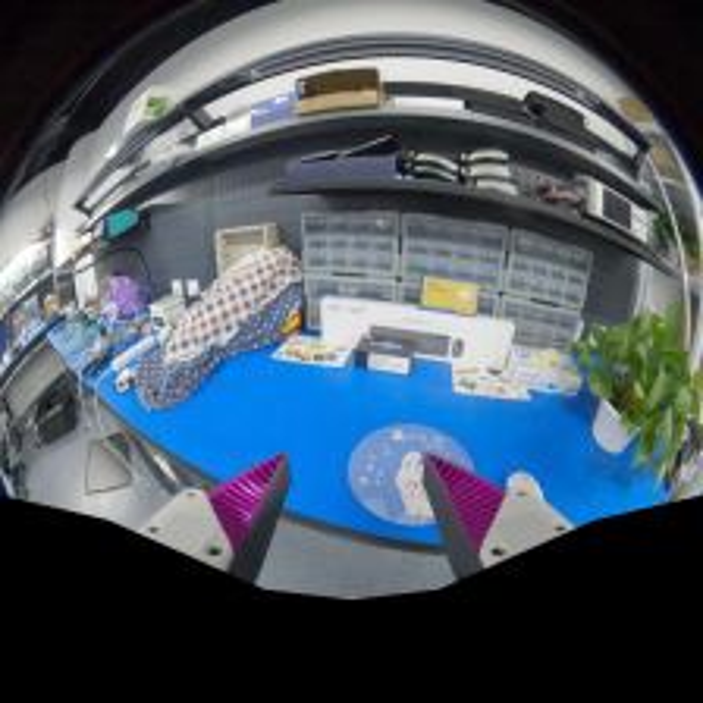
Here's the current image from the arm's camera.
Input: Say how much deeper the white box at pixel (400,327) sits than the round light-coloured mat at pixel (403,466). Answer in cm.
Output: 29.5 centimeters
Input: Say how much deeper point (431,560) sits than point (444,236). Answer in cm.
Output: 24.8 centimeters
Input: Say how much deeper the blue table at pixel (315,403) sits than point (205,513). Answer in cm.
Output: 49.7 centimeters
Input: Say how much deeper point (293,569) sits than point (397,133). Answer in cm.
Output: 20.3 centimeters
Input: What's the spatial distance between point (444,236) and the round light-coloured mat at pixel (403,466), in cm?
Output: 54.7 centimeters
Input: Find the distance between point (478,284) and the camera. Answer in cm.
Output: 60.4 centimeters
Input: Point (519,337): more than 100 centimeters from the lens or not? Answer yes or no.
Output: no
